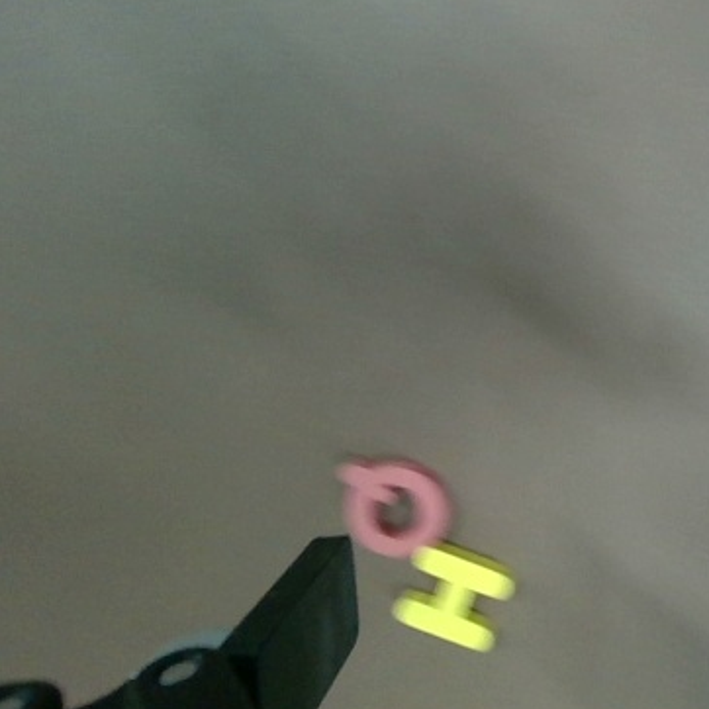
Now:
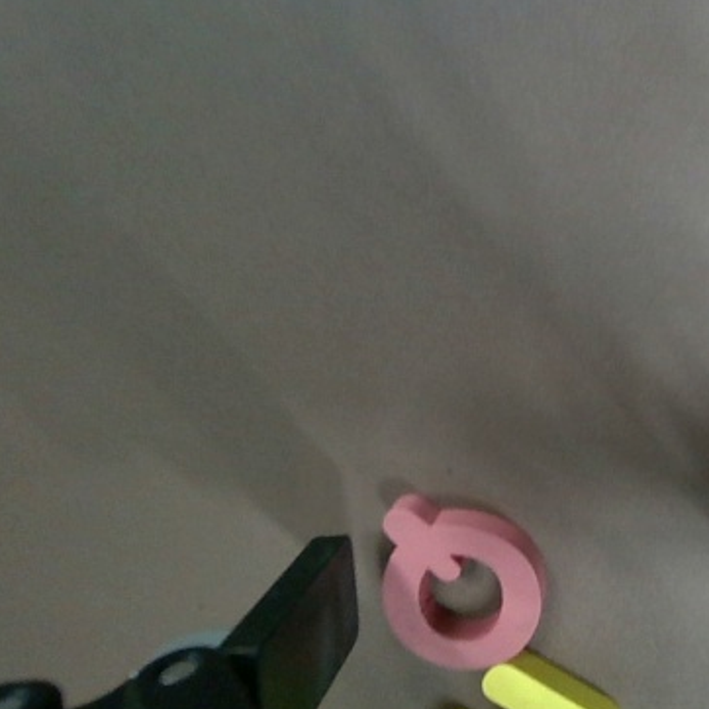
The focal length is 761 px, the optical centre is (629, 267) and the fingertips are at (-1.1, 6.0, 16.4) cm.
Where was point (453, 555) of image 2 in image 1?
[388, 487]
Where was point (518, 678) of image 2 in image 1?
[443, 557]
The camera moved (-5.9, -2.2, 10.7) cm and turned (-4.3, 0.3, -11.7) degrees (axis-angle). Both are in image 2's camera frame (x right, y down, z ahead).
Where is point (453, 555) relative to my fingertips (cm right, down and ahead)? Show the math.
Same point in image 1: (388, 487)
Lens distortion: small
With the camera's turn undone = (388, 487) rotated by (4.3, -0.3, 11.7) degrees = (354, 374)
Shift in y = 374 - 555 = -181 px
Pixels from centre = 374 - 267 = 107 px
Depth = (focal length · move down - pixels from centre · move ahead) / shift = (761 · (-2.2) - 107 · 10.7) / (-181) = (-1674.2 - 1144.9) / (-181) = -2819.1 / (-181) = 15.6 cm
Right of the camera = (x - centre x) · depth / focal length = (453 - 629) · 15.6 / 761 = -3.6 cm
Down from the camera = (y - centre y) · depth / focal length = (555 - 267) · 15.6 / 761 = 5.9 cm
Offset = (right, down, depth) - fingertips = (-3.6, 5.9, 15.6) - (-1.1, 6.0, 16.4) = (-2.5, -0.1, -0.8) cm
Would closing now pinch that exact spot? maybe
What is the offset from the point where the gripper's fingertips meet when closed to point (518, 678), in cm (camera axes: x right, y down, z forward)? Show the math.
Same point in image 1: (443, 557)
Lens distortion: small
With the camera's turn undone = (443, 557) rotated by (4.3, -0.3, 11.7) degrees = (395, 451)
Shift in y = 451 - 678 = -227 px
Pixels from centre = 451 - 267 = 184 px
Depth = (focal length · move down - pixels from centre · move ahead) / shift = (761 · (-2.2) - 184 · 10.7) / (-227) = (-1674.2 - 1968.8) / (-227) = -3643 / (-227) = 16.0 cm
Right of the camera = (x - centre x) · depth / focal length = (518 - 629) · 16.0 / 761 = -2.3 cm
Down from the camera = (y - centre y) · depth / focal length = (678 - 267) · 16.0 / 761 = 8.6 cm
Offset = (right, down, depth) - fingertips = (-2.3, 8.6, 16.0) - (-1.1, 6.0, 16.4) = (-1.2, 2.6, -0.4) cm
Would closing now pinch that exact spot? no
